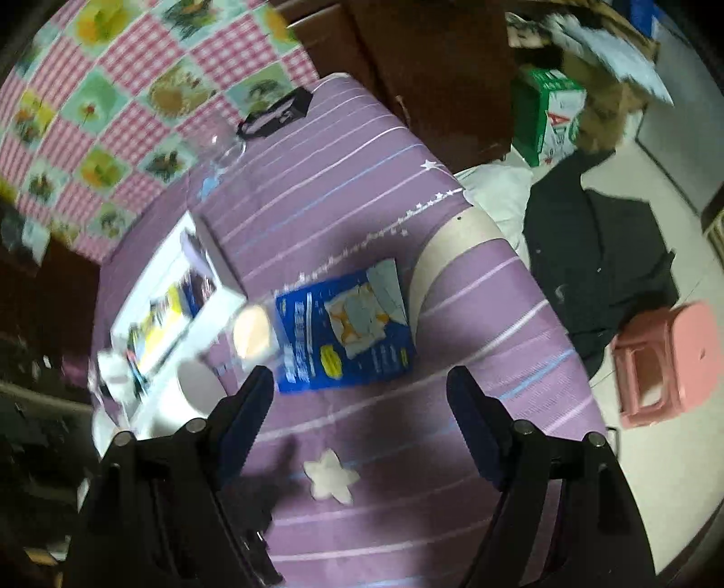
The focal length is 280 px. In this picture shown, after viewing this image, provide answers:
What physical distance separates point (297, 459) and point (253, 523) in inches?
3.08

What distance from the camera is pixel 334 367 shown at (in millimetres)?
219

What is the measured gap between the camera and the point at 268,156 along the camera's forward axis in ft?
1.220

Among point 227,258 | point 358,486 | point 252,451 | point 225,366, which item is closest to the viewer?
point 358,486

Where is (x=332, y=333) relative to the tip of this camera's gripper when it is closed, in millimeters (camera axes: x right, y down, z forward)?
(-23, -7, 99)

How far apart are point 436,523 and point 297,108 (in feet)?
1.798

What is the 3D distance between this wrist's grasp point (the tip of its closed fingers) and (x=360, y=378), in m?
0.085

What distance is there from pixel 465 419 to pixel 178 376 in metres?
0.246

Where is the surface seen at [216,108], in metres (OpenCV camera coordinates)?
(-0.277, -0.368, 0.392)

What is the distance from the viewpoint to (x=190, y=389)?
216 mm

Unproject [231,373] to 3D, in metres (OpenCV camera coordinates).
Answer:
(-0.133, 0.079, 0.261)

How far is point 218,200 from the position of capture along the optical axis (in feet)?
1.259

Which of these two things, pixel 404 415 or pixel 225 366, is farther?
pixel 225 366

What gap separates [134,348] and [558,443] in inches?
16.58

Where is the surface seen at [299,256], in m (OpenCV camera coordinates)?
(-0.061, -0.043, 0.277)

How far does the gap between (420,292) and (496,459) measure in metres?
0.166

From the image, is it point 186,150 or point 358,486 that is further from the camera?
point 186,150

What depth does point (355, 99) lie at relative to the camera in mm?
348

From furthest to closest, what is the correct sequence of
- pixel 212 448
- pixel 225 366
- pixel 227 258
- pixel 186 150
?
pixel 186 150, pixel 227 258, pixel 225 366, pixel 212 448

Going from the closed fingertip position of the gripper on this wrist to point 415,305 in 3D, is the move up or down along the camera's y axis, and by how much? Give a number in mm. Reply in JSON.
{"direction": "up", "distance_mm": 31}

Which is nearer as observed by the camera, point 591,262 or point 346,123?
point 346,123

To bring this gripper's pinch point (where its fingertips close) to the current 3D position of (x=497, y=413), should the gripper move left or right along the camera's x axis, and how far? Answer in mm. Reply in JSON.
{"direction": "right", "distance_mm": 44}

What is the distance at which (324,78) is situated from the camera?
0.420 m

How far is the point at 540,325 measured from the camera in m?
0.176

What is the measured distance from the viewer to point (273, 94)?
425 millimetres

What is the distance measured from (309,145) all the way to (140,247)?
44.8 cm

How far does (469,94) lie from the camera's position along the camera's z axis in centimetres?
54.3
